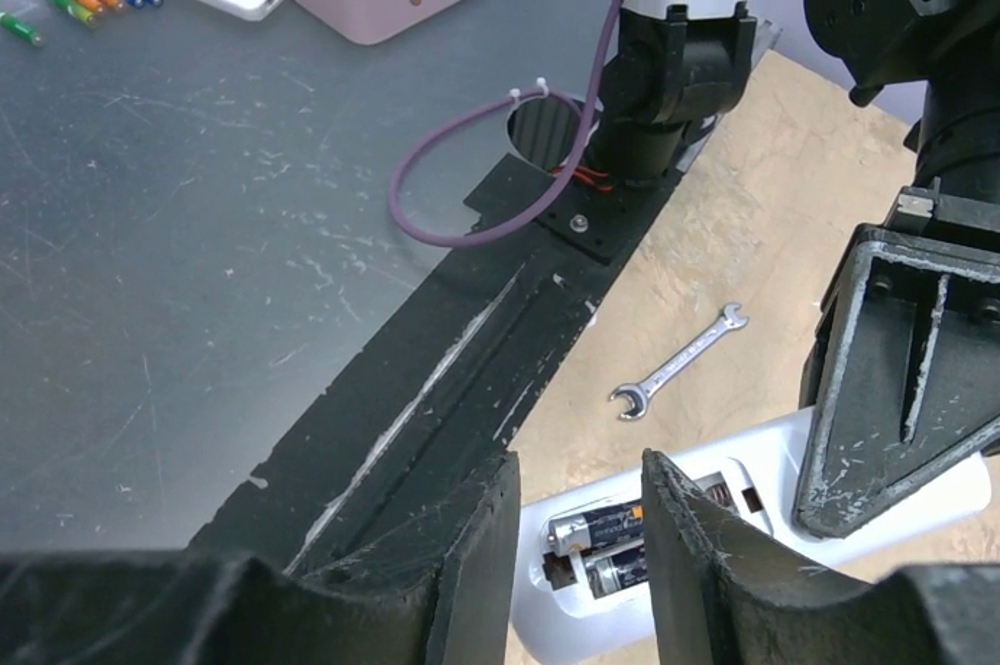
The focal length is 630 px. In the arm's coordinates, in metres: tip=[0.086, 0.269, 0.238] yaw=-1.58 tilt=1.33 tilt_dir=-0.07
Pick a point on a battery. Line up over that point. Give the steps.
Battery: pixel (596, 528)
Spot straight below the gripper: (558, 501)
Offset right in the image ≈ 0.011 m
Offset up in the image ≈ -0.008 m
Image right, in the arm's axes = (cos(yaw), sin(yaw)) = (cos(-1.58), sin(-1.58)) = (-0.009, -1.000)
Image up, in the arm's axes = (-sin(yaw), cos(yaw)) = (1.000, -0.009)
Move = offset right × image right + offset up × image up = 0.011 × (-0.009, -1.000) + (-0.008) × (1.000, -0.009) = (-0.008, -0.011) m
Target = tip + move = (0.086, 0.269) + (-0.008, -0.011) = (0.078, 0.258) m
Length of the move = √((-0.008)² + (-0.011)²) = 0.014 m
Already lined up (within 0.02 m)? 0.014 < 0.02, so yes
